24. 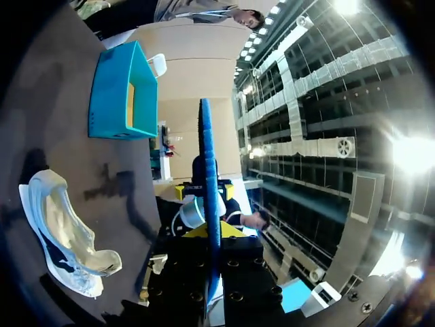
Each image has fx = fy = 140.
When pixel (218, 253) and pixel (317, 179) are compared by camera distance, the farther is pixel (317, 179).
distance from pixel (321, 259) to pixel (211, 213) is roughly 591 cm
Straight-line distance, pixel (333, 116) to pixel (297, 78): 190 cm.
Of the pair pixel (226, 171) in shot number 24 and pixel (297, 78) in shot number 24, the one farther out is pixel (297, 78) in shot number 24.
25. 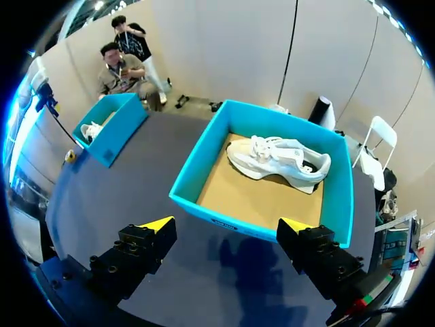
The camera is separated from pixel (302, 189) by 37 cm.
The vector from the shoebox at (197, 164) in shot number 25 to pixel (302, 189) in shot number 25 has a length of 30 cm.
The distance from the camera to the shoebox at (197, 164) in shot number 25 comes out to 31 cm.
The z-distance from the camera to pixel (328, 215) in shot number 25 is 30 cm.
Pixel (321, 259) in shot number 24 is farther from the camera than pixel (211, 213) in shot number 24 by 319 cm.
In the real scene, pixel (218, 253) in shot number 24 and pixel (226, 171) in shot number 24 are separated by 239 cm, point to point.
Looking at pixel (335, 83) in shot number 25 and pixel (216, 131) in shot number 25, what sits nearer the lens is pixel (216, 131) in shot number 25.
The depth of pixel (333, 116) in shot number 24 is 297 cm.
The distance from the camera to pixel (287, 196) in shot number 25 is 37 cm.
